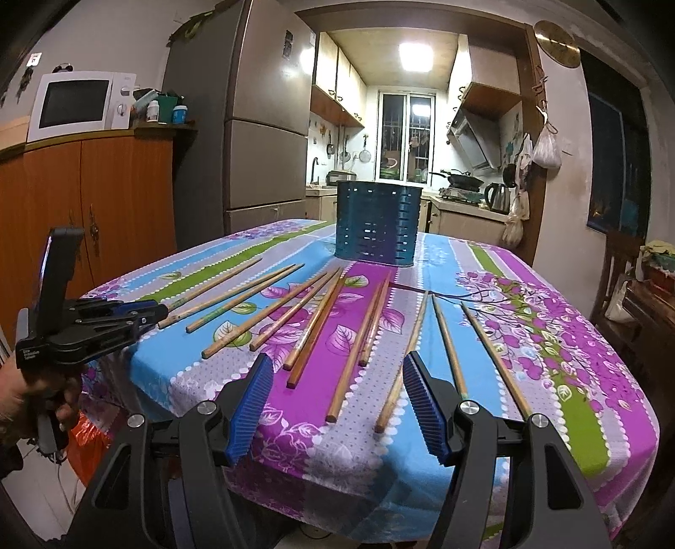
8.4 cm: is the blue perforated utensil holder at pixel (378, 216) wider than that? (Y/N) Y
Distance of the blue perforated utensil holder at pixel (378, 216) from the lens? 420 mm
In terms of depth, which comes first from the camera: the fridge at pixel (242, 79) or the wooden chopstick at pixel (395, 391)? the wooden chopstick
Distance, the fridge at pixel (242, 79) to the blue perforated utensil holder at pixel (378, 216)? 817 mm
